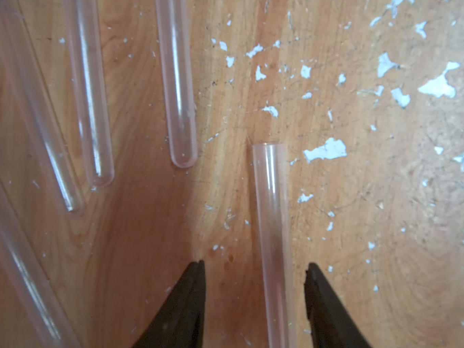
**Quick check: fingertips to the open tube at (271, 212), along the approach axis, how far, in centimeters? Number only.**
3.0

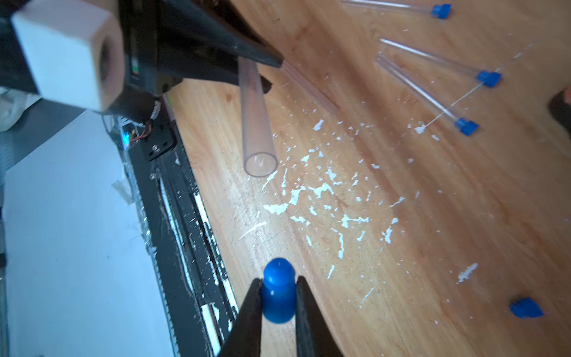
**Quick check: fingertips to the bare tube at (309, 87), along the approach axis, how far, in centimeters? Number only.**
29.6

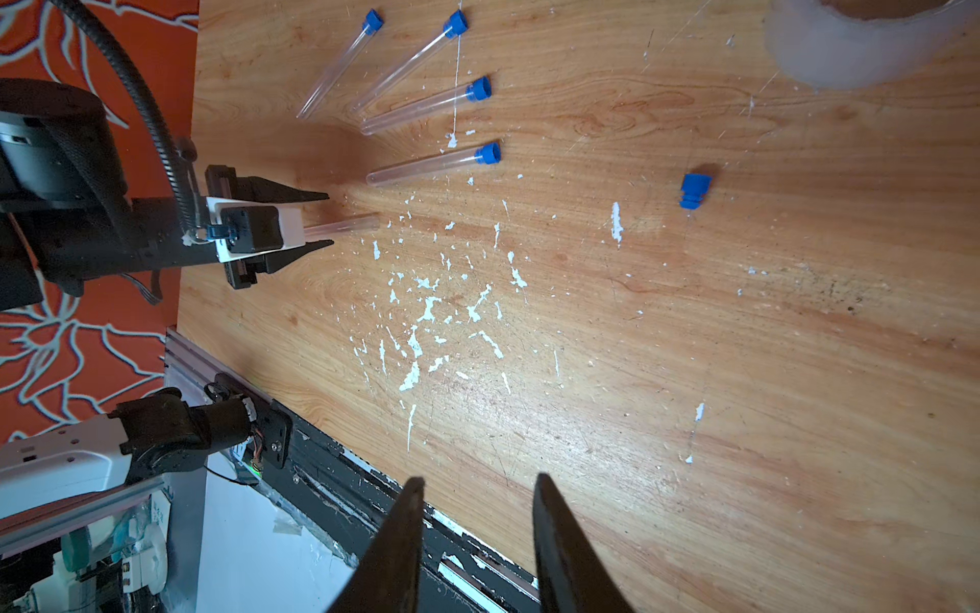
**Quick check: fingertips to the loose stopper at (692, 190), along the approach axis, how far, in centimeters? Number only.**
17.5

